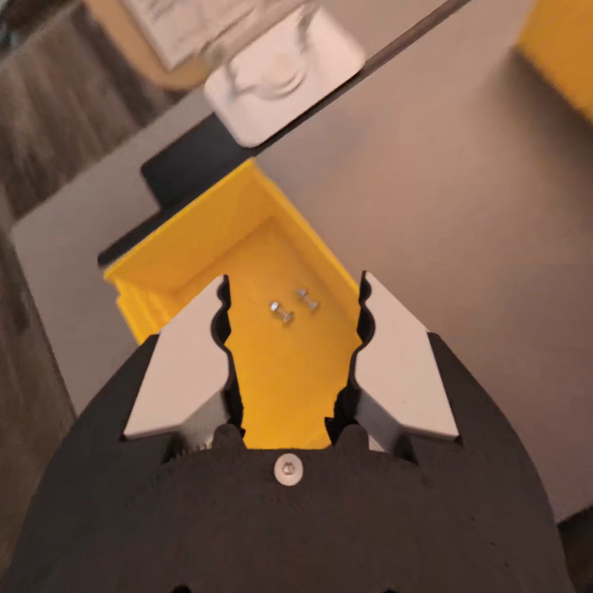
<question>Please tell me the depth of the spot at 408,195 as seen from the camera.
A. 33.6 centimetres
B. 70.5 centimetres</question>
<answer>A. 33.6 centimetres</answer>
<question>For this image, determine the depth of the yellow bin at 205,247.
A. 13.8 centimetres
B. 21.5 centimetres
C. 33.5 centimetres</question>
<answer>C. 33.5 centimetres</answer>
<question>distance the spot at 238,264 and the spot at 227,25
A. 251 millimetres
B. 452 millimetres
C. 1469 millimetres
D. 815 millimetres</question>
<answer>A. 251 millimetres</answer>
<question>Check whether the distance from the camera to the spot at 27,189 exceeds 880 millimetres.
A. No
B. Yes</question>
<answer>B. Yes</answer>
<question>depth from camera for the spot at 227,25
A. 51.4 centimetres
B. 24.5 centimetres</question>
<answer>B. 24.5 centimetres</answer>
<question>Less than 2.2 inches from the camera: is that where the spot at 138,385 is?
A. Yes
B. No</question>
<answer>B. No</answer>
